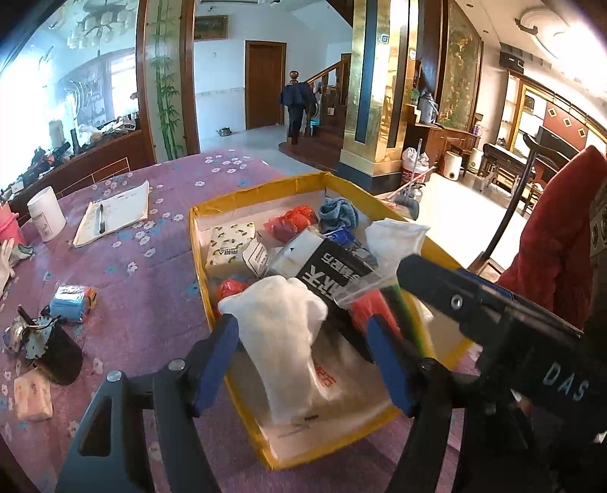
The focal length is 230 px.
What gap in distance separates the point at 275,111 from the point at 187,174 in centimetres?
488.4

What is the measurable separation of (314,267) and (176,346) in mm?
147

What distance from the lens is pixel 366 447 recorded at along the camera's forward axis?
0.404 ft

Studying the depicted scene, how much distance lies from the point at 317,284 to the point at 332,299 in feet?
0.054

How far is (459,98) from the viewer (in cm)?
245.3

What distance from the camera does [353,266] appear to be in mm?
176

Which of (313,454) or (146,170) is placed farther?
(146,170)

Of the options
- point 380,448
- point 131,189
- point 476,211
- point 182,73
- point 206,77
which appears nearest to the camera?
point 380,448

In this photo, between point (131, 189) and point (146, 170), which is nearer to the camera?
point (131, 189)

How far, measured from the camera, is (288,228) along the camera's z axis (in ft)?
0.899

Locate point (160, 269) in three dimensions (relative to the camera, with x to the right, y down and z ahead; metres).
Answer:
(-0.181, 0.016, 0.257)

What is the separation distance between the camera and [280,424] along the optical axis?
13.6 cm

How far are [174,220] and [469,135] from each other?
4.843 metres

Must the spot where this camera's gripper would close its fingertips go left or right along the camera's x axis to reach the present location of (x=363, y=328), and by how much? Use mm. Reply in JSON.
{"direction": "right", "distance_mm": 43}

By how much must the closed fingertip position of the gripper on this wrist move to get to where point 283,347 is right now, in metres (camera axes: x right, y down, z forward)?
(-0.011, 0.018, -0.003)

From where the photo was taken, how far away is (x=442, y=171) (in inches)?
112.46

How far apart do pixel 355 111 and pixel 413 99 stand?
24.38 inches

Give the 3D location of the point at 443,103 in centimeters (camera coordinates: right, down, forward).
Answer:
(192.8, -209.8, 225.3)

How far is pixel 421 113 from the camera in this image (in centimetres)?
183.4

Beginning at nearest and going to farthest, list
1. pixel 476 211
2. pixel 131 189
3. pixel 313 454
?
pixel 313 454
pixel 131 189
pixel 476 211

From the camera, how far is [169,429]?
44mm

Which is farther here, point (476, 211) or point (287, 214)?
point (476, 211)

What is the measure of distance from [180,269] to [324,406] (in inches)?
8.73

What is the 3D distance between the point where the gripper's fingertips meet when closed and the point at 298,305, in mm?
13

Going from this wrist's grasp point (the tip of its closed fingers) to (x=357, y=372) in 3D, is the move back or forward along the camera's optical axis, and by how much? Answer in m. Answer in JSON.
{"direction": "forward", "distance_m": 0.028}

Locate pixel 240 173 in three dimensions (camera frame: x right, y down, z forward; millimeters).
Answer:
(-140, -187, 491)

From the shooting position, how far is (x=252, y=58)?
3318 mm
